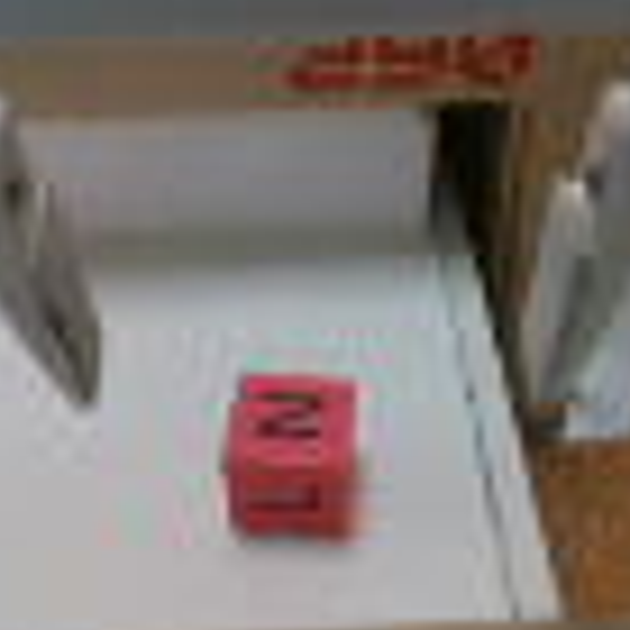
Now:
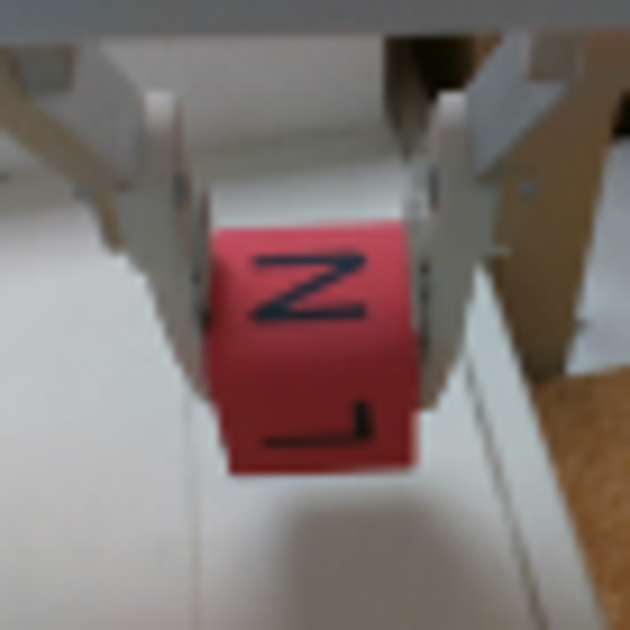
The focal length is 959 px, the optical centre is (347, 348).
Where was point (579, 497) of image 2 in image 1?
[562, 547]
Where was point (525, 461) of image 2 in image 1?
[520, 508]
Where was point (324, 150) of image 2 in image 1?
[375, 247]
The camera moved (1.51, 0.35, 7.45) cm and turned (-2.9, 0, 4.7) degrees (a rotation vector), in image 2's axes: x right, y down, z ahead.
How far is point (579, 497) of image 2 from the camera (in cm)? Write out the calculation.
Same point in image 1: (562, 547)
Lens distortion: small
Without the rotation = (562, 547) rotated by (2.9, 0, -4.7) degrees = (574, 479)
Disparity in y = 479 - 497 = -18 px
Pixels from centre = 479 - 348 = 131 px
Depth = (focal length * move down - pixels from centre * move ahead) / disparity = (959 * 0.35 - 131 * 7.45) / (-18) = (335.65 - 975.95) / (-18) = -640.3 / (-18) = 35.6 cm
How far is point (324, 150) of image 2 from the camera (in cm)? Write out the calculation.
Same point in image 1: (375, 247)
Lens distortion: small
Without the rotation = (375, 247) rotated by (2.9, 0, -4.7) degrees = (365, 196)
Disparity in y = 196 - 150 = 46 px
Pixels from centre = 196 - 348 = -152 px
Depth = (focal length * move down - pixels from centre * move ahead) / disparity = (959 * 0.35 - (-152) * 7.45) / 46 = (335.65 - (-1132.4)) / 46 = 1468.05 / 46 = 31.9 cm
